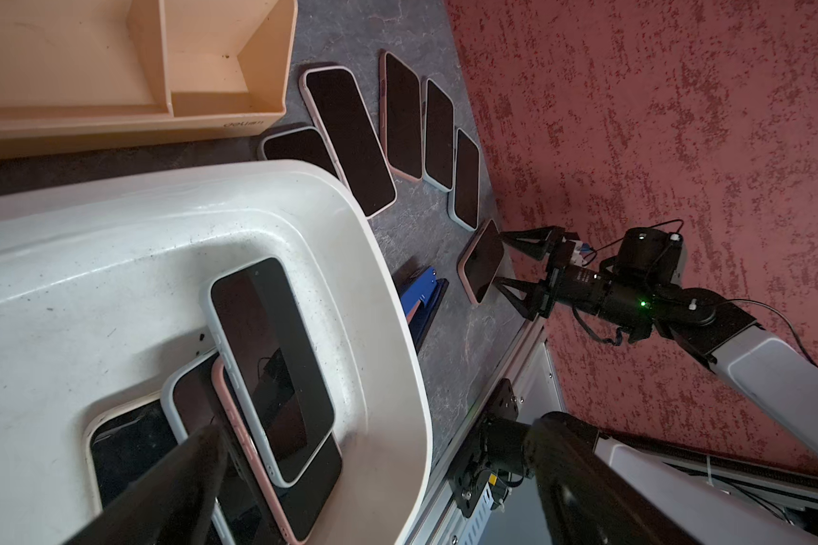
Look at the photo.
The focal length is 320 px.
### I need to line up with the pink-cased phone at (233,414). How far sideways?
Best guess: 9.6 centimetres to the left.

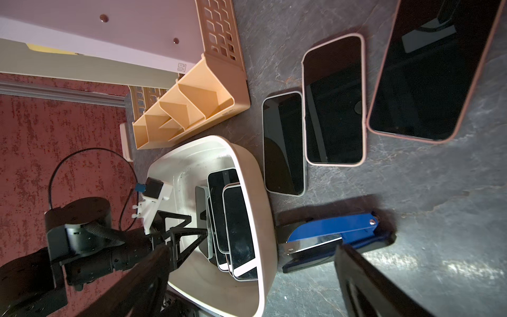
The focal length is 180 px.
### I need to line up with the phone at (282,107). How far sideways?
Best guess: 4.9 centimetres to the right.

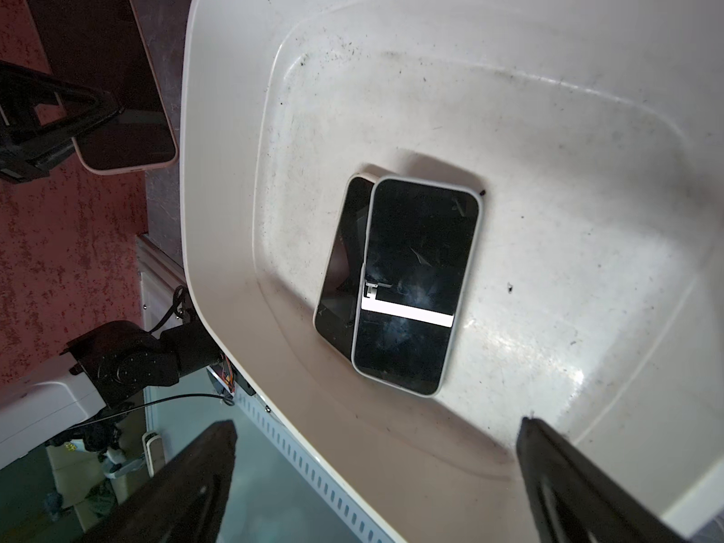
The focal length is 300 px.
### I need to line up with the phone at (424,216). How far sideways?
Best guess: 3.3 centimetres to the right.

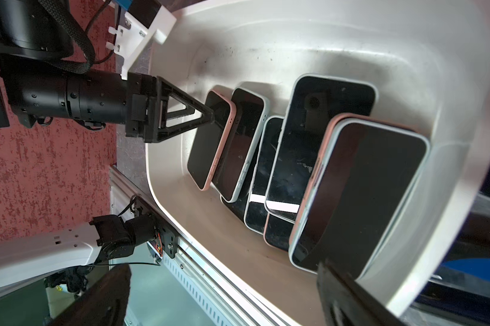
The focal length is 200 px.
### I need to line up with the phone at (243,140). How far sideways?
Best guess: 3.0 centimetres to the right.

